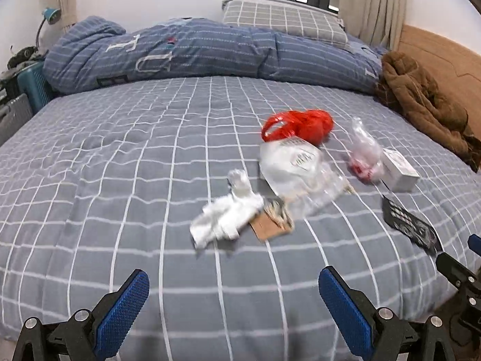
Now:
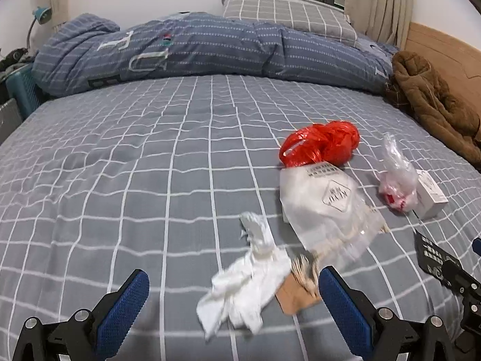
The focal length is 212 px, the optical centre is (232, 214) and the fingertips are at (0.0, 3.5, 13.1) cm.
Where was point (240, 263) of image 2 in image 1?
[224, 200]
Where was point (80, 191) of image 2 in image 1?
[100, 161]
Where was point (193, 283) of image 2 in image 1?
[189, 219]
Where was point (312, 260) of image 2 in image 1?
[282, 204]
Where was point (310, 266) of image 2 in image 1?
[280, 208]
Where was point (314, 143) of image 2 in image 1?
[289, 125]
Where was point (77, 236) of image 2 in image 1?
[98, 191]
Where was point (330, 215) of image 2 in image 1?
[298, 173]
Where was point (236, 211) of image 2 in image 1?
[225, 173]
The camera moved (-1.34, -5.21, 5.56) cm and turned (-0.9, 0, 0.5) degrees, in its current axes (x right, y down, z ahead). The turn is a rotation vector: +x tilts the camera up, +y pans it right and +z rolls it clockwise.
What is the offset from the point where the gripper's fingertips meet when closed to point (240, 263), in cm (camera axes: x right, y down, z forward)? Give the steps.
In image 1: (224, 200)
Lens distortion: small
Without the rotation = (224, 200) rotated by (0.9, 0, -0.5) degrees = (224, 197)
Disparity in y = 197 - 263 = -66 px
Pixels from centre = 197 - 214 = -17 px
Depth = (focal length · move down - pixels from centre · move ahead) / disparity = (212 · (-5.21) - (-17) · 5.56) / (-66) = (-1104.52 - (-94.52)) / (-66) = -1010 / (-66) = 15.3 cm
Right of the camera ≈ 0.6 cm
Down from the camera ≈ 3.7 cm
From the fingertips = (right, down, depth) - fingertips = (0.6, 3.7, 15.3) - (0.0, 3.5, 13.1) = (0.6, 0.2, 2.2) cm
Between the fingers? no
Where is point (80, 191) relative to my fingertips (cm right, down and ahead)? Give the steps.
In image 1: (100, 161)
Lens distortion: too large to triangulate
Estimated depth ≈ 21.1 cm
Right of the camera ≈ -18.8 cm
Down from the camera ≈ -2.8 cm
From the fingertips = (right, down, depth) - fingertips = (-18.8, -2.8, 21.1) - (0.0, 3.5, 13.1) = (-18.8, -6.3, 8.0) cm
Between the fingers? no
